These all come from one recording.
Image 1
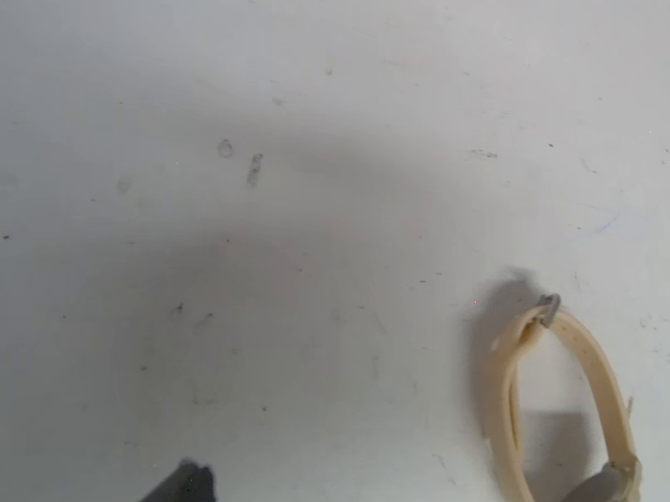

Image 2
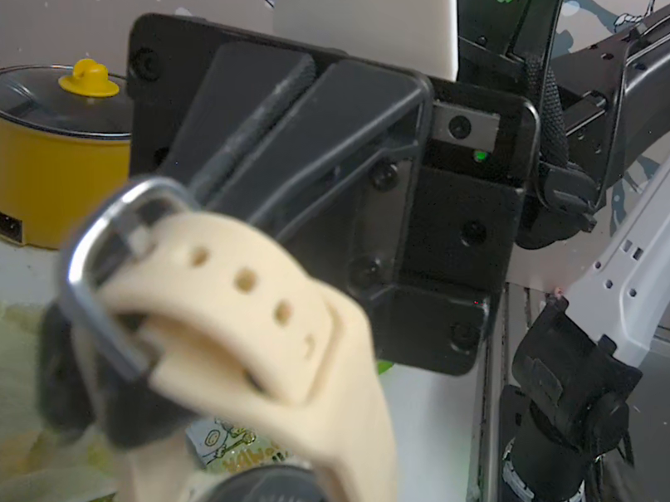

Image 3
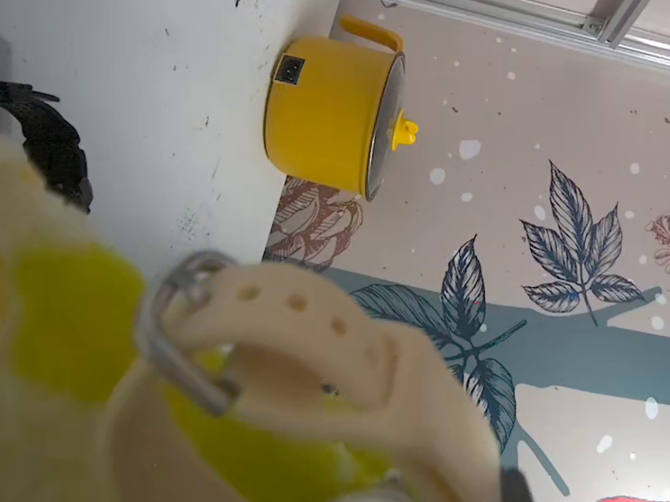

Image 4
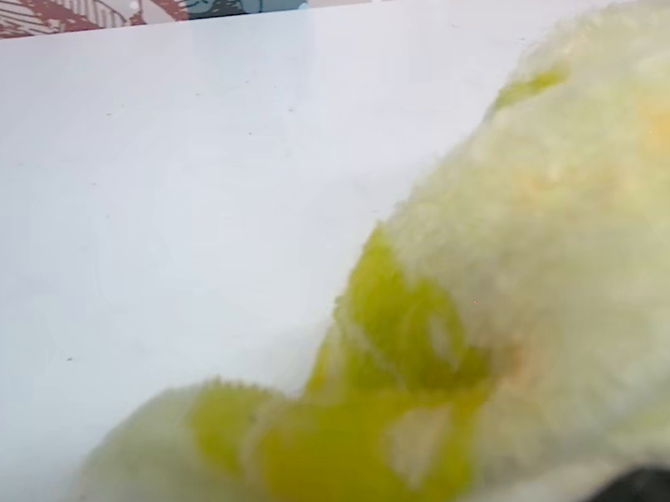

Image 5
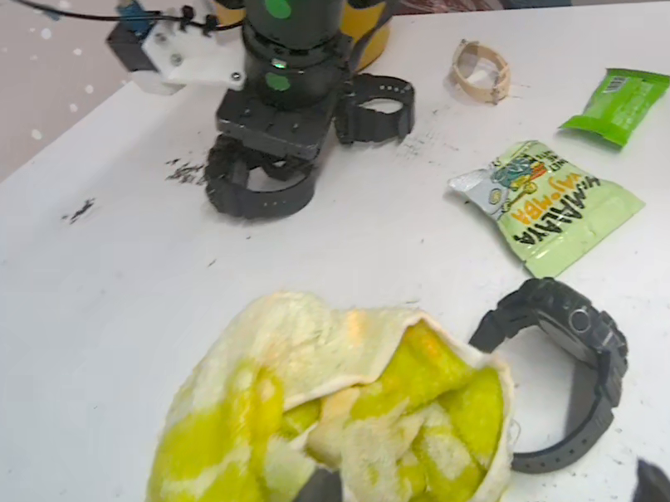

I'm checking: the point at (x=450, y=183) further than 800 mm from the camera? No
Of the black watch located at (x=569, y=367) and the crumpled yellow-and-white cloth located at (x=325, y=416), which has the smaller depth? crumpled yellow-and-white cloth
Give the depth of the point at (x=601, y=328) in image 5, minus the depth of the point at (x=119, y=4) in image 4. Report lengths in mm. -210
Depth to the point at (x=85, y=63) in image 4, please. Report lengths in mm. 372
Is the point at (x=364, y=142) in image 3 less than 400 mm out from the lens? No
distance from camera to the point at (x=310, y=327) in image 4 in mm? 180
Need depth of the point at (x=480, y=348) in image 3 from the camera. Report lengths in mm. 759
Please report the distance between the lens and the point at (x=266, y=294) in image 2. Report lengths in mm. 66
